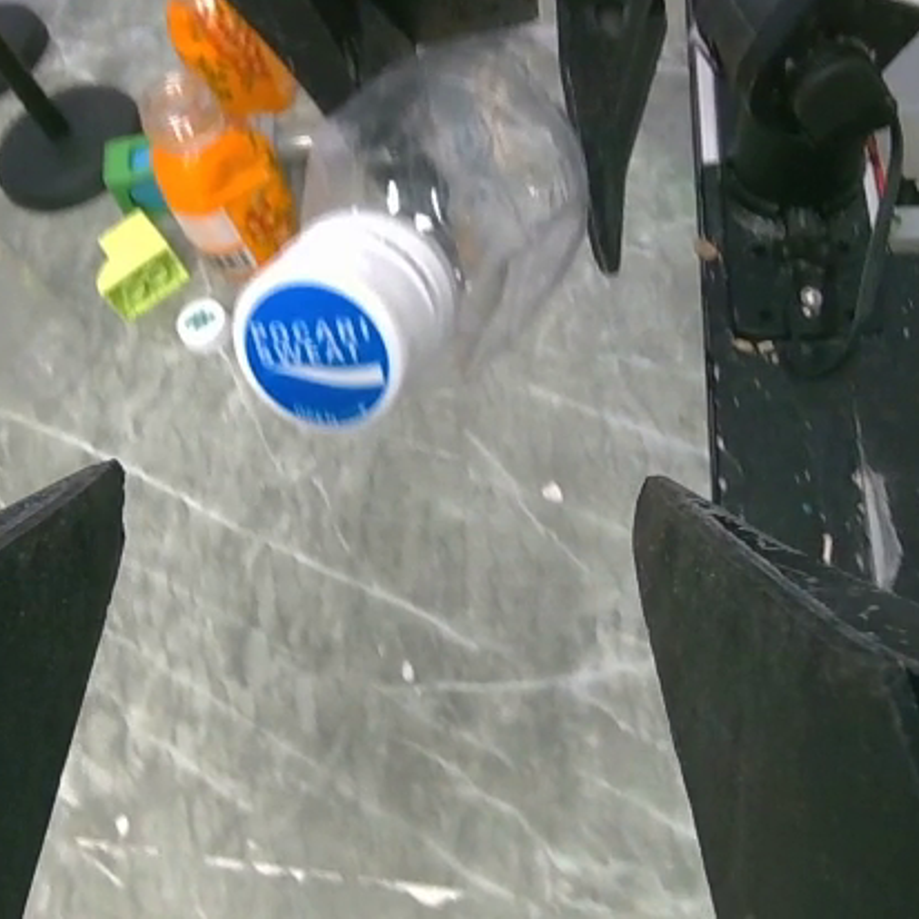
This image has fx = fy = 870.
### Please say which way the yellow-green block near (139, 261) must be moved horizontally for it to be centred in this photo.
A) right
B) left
A) right

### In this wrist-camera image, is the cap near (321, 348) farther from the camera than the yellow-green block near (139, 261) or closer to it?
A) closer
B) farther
A) closer

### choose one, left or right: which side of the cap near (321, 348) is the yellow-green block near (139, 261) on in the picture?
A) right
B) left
B) left

